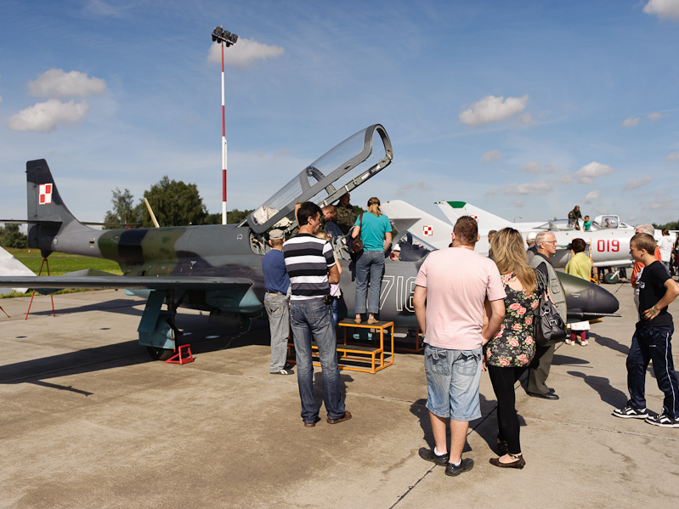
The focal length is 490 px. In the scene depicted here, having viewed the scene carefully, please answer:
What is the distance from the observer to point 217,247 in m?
8.68

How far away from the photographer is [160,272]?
933cm

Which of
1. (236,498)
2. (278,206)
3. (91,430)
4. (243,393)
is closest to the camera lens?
(236,498)

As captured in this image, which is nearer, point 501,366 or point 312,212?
point 501,366

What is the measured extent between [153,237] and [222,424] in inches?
232

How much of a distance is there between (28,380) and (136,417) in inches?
97.2

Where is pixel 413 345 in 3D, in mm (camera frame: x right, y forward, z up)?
(1296, 8594, -1599)

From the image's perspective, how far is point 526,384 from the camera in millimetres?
6022

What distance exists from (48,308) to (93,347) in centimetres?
624

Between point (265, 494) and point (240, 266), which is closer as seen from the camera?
point (265, 494)

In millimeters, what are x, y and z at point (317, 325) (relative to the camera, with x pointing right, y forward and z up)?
(-208, 4531, -658)

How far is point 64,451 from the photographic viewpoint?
13.4 ft

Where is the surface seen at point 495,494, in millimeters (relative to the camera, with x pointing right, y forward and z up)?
(1066, 3371, -1652)

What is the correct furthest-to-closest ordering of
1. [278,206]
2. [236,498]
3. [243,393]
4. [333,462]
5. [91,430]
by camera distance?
[278,206] → [243,393] → [91,430] → [333,462] → [236,498]

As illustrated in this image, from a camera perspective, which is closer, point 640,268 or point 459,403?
point 459,403

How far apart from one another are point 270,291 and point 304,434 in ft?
7.63

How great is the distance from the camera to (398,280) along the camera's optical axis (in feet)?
23.4

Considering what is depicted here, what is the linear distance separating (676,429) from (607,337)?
17.0 ft

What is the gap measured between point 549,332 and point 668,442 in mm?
1698

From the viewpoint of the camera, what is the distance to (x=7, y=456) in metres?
3.97

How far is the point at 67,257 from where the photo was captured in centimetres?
6147

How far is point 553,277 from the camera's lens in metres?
4.91

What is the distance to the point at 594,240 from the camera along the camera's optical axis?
20.3 meters
